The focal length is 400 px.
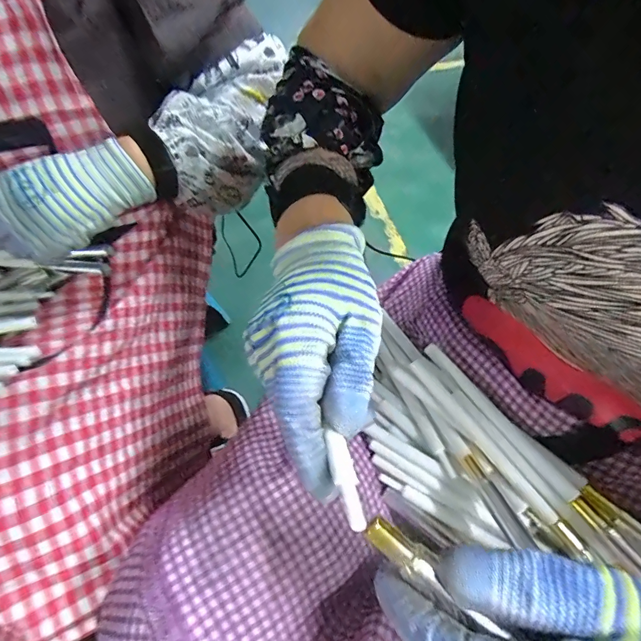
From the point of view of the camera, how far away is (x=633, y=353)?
0.182m

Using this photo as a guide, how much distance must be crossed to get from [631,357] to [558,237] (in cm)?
6.4

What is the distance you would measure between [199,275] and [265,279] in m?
0.296

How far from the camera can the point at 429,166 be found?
93.1cm

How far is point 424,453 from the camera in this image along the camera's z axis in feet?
1.019

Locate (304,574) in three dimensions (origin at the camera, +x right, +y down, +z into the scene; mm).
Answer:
(-10, 160, 254)

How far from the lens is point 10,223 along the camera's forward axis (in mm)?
346

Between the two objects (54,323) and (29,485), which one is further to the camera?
(54,323)

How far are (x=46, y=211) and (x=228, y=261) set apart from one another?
0.411 meters

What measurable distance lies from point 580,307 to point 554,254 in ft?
0.091

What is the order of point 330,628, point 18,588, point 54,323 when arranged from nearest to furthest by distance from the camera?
point 330,628 < point 18,588 < point 54,323

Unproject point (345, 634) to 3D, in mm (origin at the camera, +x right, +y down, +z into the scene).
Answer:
(16, 201, 259)

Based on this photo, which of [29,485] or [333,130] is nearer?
[333,130]

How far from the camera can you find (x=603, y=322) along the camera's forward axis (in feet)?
0.607

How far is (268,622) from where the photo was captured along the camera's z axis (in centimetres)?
23.8

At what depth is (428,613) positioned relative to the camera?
0.510ft

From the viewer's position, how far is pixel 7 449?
1.089 ft

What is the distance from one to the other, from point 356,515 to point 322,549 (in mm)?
127

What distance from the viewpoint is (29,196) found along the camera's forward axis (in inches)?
13.42

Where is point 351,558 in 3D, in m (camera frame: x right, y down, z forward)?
(0.021, 0.161, 0.273)

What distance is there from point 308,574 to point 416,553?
0.121 meters

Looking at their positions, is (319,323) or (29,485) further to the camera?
(29,485)

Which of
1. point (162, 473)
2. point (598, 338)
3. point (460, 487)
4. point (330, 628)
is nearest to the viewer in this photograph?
point (598, 338)
